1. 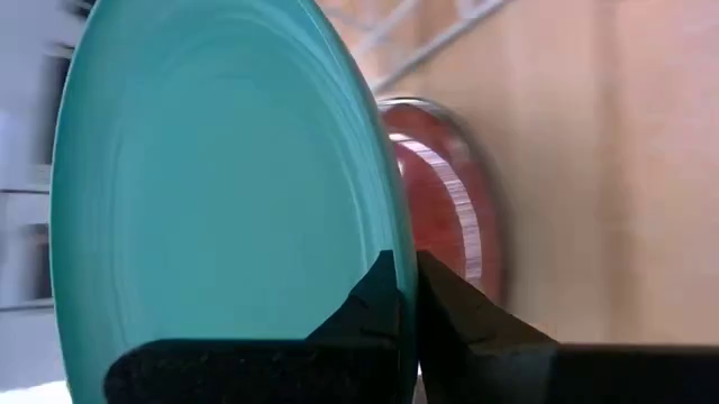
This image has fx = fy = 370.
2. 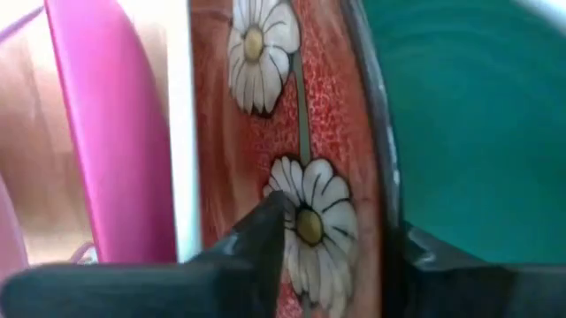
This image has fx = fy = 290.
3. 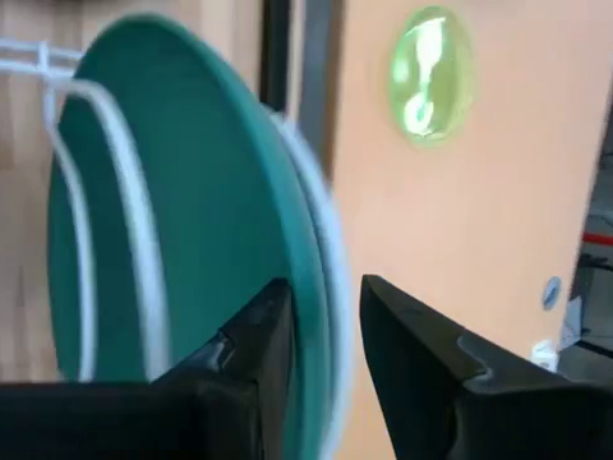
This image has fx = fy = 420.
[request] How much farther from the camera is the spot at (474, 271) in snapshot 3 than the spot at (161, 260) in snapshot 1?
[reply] 465 millimetres
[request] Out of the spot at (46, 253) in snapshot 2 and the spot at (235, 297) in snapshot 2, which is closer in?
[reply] the spot at (235, 297) in snapshot 2
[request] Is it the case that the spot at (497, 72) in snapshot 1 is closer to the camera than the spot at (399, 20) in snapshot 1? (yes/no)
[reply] yes
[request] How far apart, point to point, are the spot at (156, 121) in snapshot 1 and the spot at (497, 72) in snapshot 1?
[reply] 190 millimetres
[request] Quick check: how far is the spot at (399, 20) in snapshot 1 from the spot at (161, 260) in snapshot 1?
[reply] 248 millimetres
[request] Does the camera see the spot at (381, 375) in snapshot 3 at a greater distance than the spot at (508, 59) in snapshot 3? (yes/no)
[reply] no
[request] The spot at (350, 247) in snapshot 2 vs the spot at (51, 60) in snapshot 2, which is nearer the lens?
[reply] the spot at (350, 247) in snapshot 2
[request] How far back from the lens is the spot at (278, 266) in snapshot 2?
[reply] 84 millimetres
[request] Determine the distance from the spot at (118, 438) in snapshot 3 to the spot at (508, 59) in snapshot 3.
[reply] 676 millimetres
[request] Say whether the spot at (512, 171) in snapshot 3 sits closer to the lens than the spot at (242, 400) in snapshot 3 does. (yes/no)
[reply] no
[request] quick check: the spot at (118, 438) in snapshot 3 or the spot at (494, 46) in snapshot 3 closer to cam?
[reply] the spot at (118, 438) in snapshot 3
